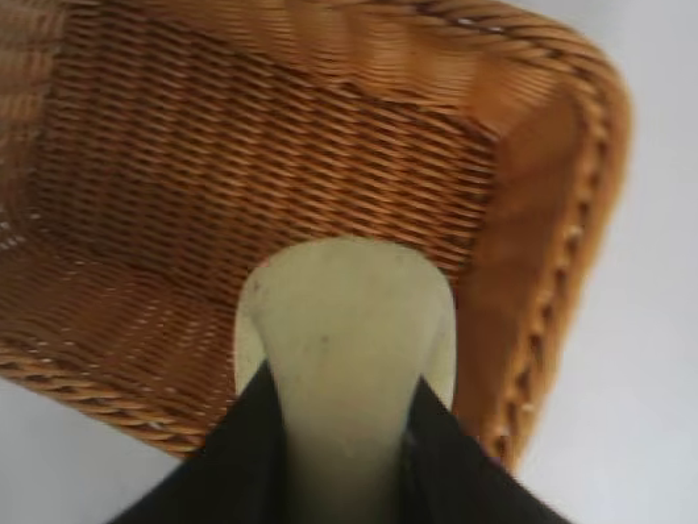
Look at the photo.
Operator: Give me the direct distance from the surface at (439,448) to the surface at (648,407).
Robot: About 25.4 centimeters
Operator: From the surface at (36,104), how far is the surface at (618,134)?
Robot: About 26.4 centimeters
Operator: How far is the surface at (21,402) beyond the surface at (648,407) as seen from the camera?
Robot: About 5.8 centimeters
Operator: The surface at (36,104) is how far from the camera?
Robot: About 32.3 centimeters
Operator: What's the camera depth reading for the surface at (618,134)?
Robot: About 20.6 centimeters
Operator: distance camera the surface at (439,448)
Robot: About 8.8 centimeters
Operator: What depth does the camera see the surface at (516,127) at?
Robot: About 26.1 centimeters
